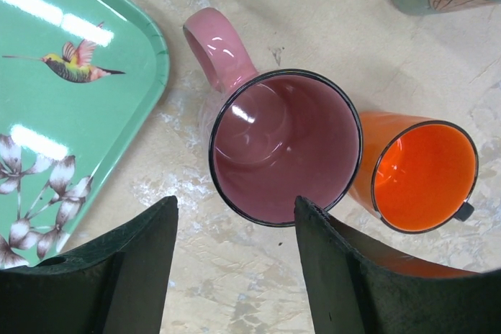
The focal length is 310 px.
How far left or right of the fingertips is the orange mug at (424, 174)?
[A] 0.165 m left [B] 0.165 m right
[B]
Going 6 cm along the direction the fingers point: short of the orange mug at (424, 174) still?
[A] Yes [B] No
[A]
